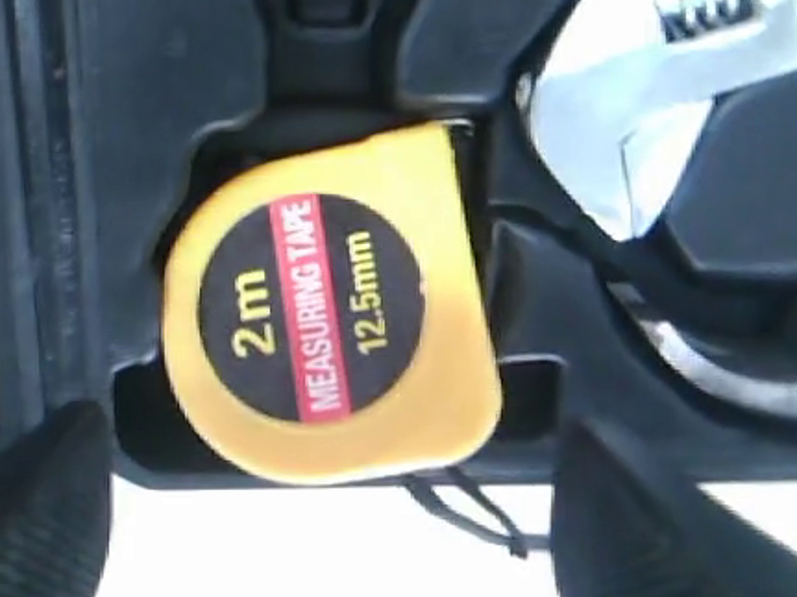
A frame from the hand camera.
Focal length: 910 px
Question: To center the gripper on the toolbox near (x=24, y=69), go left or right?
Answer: left

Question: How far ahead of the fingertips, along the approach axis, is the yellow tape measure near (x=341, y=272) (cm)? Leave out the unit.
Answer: 5.1

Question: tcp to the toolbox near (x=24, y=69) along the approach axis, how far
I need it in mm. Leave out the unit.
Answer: 50

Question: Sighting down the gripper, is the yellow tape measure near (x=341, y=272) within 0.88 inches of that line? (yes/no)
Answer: Yes.

